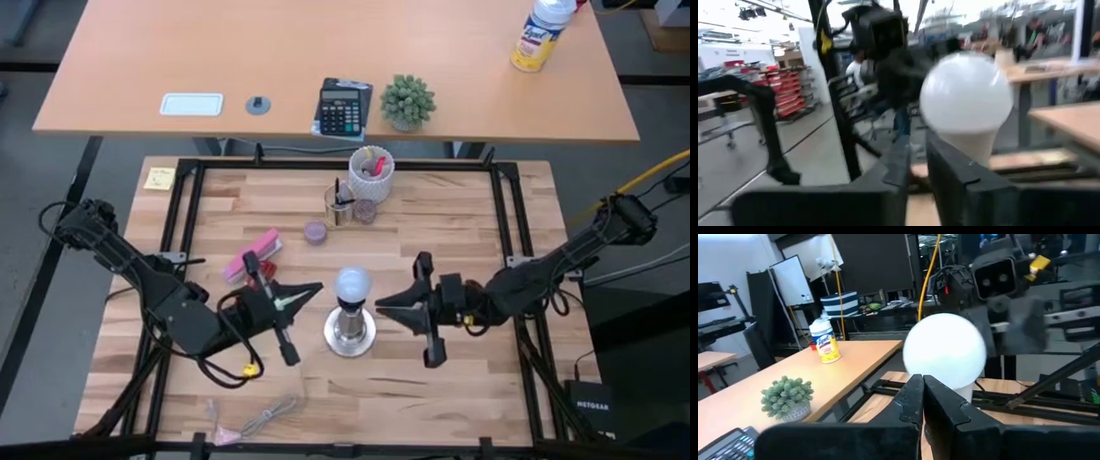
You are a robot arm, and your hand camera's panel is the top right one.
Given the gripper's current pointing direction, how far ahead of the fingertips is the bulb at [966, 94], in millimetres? For the fingertips to be even with the bulb at [966, 94], the arm must advance 13 millimetres.
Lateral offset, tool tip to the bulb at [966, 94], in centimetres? The side offset from the fingertips to the bulb at [966, 94] works out to 2.8 centimetres right.
